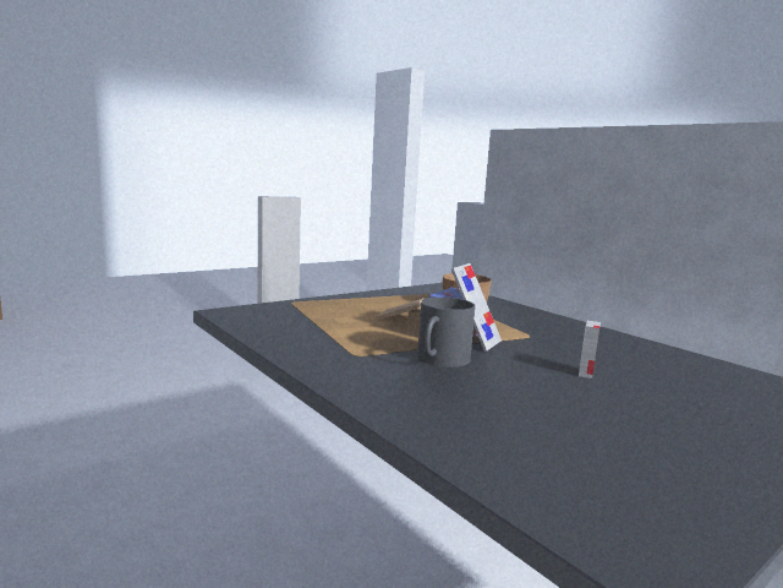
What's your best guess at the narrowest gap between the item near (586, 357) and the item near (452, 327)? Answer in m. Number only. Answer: 0.176
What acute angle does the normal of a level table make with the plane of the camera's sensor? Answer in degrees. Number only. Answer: 13
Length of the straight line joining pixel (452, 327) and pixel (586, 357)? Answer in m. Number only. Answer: 0.220
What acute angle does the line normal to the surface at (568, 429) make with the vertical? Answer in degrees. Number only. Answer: 0
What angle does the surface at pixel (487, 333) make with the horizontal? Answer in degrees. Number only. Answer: 62
